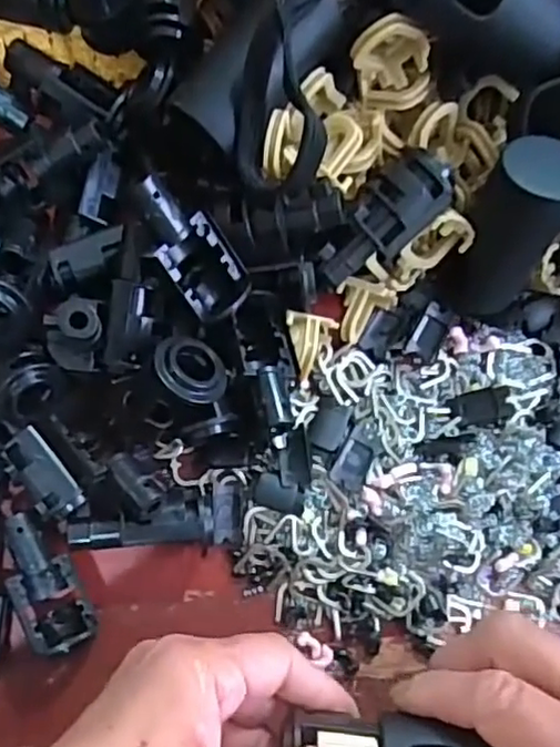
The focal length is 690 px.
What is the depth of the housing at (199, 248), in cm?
23.9
